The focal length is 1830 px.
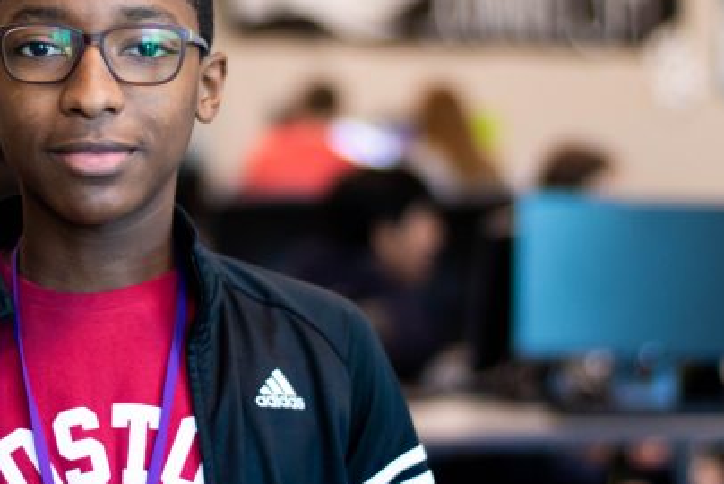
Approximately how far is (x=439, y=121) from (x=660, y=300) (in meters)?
3.29

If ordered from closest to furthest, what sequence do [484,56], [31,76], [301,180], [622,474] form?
[31,76]
[622,474]
[301,180]
[484,56]

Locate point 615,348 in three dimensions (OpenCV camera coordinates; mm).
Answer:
(529, 223, 3861)

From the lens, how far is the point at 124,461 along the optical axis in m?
1.35

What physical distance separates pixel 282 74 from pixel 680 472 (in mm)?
3955

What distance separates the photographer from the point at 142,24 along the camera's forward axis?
1.33 metres

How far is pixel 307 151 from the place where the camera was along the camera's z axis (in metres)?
6.76

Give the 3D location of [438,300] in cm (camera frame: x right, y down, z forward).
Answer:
(20, 15, 473)

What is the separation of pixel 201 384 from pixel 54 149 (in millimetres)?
211

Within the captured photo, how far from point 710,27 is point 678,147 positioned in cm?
51

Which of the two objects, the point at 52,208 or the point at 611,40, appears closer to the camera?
the point at 52,208

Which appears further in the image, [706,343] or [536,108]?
[536,108]

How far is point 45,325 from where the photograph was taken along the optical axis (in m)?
1.39

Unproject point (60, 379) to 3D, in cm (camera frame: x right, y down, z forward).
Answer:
(-23, 10, 137)

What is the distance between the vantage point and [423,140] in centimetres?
720

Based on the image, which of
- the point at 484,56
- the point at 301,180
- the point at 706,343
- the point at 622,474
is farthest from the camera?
the point at 484,56

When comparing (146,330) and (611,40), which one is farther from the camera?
(611,40)

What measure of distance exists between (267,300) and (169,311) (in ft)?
0.29

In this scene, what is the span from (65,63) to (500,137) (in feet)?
21.6

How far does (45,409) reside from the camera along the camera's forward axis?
1.36 metres

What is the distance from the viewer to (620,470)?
180 inches

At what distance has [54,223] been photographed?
1385mm

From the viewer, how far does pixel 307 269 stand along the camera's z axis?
14.0 ft
